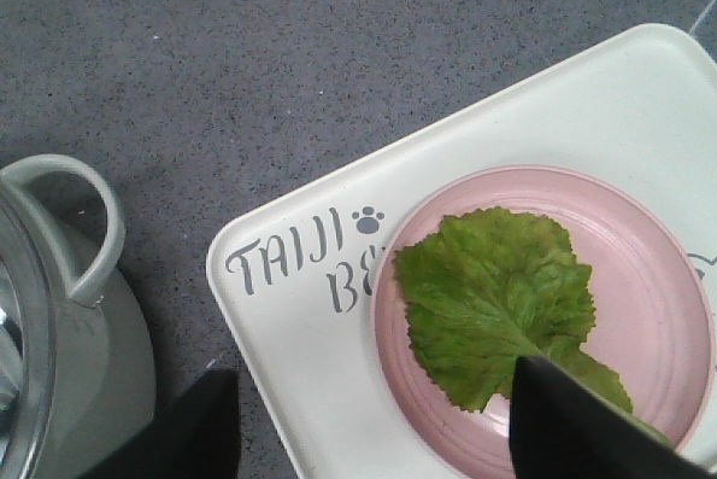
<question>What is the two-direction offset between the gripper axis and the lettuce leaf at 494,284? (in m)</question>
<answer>right: 0.078 meters, down: 0.080 meters</answer>
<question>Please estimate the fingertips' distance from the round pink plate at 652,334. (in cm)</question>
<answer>approx. 30.6 centimeters</answer>
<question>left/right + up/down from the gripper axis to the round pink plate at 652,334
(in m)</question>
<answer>right: 0.177 meters, down: 0.113 meters</answer>
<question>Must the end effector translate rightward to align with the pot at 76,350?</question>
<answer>no</answer>
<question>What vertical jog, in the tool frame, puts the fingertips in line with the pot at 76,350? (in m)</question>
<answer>down: 0.059 meters</answer>
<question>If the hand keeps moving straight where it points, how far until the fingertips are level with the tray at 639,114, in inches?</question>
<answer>approx. 12.5 inches</answer>
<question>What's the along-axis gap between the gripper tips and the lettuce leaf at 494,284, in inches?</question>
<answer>approx. 9.0 inches</answer>
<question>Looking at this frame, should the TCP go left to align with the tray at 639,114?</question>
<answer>no</answer>
